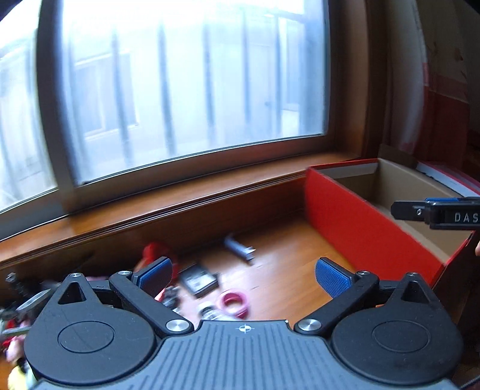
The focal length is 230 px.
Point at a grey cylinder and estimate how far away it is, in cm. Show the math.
Location: (238, 247)
Opposite edges: (225, 237), (254, 258)
Apparent size = √((254 - 225)² + (258 - 237)²) = 36 px
Real size ≈ 6.5 cm
Depth = focal length × real size / apparent size = 230 × 6.5 / 36 = 41.5 cm
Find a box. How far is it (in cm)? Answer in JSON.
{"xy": [360, 228], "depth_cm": 32.2}
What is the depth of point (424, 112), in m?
0.457
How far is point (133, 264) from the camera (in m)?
0.341
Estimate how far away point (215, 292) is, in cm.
31.9
